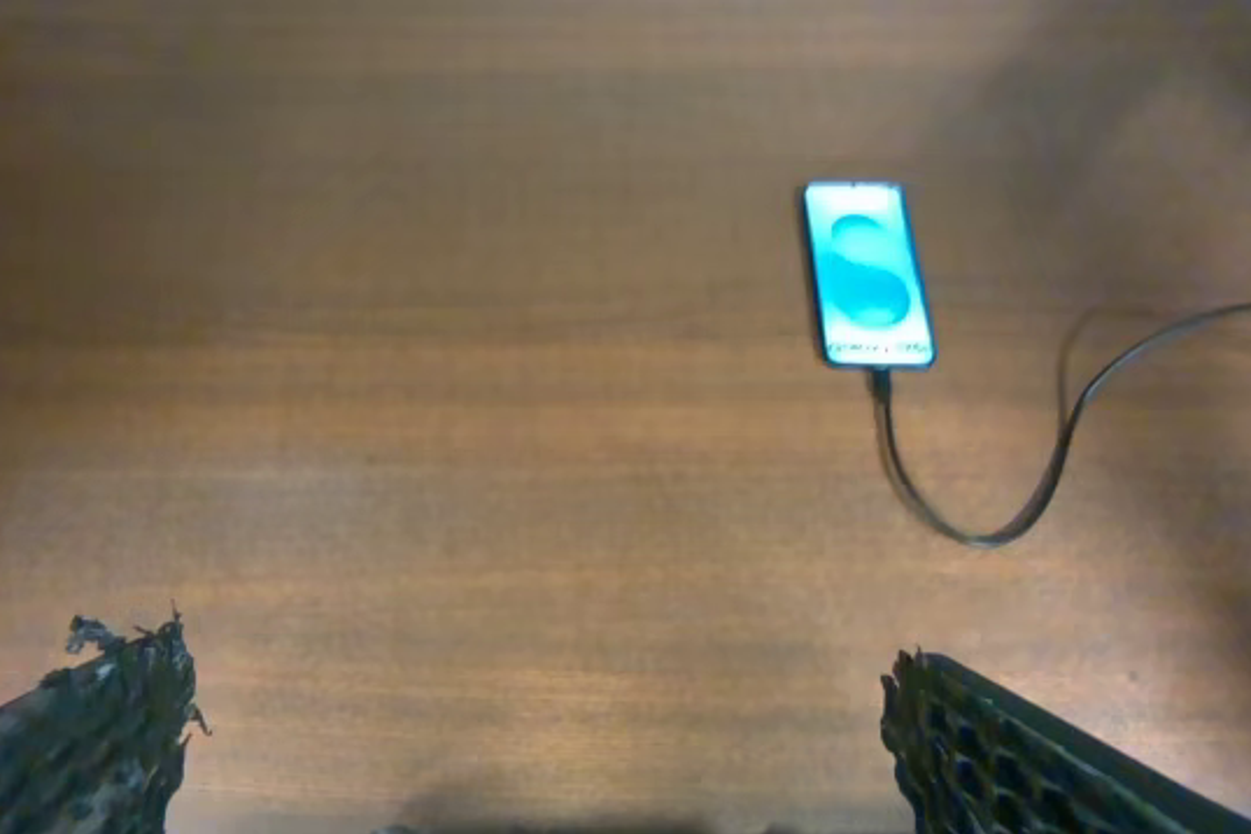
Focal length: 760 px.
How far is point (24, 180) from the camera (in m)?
0.596
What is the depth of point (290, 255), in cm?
56.5
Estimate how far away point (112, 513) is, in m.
0.478
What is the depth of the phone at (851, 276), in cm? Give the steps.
Actual size ≈ 7.8 cm
Edges: (813, 282), (917, 268)
Size in the image = √((917 - 813)² + (282 - 268)²) = 105 px
Depth = focal length × actual size / size in the image = 760 × 7.8 / 105 = 56.5 cm
